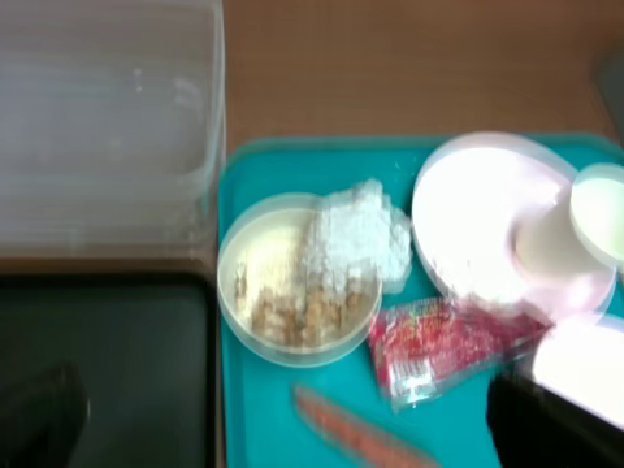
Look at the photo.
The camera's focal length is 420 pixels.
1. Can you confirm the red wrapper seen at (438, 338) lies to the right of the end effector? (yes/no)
Yes.
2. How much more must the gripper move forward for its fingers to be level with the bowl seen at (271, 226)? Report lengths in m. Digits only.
0.242
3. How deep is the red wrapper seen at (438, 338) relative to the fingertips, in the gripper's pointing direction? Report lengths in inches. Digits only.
7.1
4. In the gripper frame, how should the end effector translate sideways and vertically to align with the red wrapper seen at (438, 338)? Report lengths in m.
right: 0.112 and down: 0.138
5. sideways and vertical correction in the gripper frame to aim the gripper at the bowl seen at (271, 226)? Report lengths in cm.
left: 1.5 and down: 7.3
